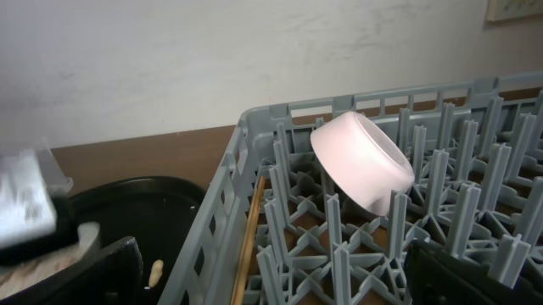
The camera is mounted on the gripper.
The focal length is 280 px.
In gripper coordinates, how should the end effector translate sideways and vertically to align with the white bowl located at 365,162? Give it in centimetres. It's 8.8 centimetres to the right and 4.4 centimetres down in the gripper's frame.
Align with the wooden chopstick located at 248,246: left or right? It's left for the wooden chopstick located at 248,246.
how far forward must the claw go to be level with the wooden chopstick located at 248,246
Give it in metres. Roughly 0.147 metres.
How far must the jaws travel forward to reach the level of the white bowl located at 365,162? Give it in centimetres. 15.7 centimetres along the approach axis.
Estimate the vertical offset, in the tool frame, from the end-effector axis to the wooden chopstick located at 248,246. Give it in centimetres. It's 13.7 centimetres down.
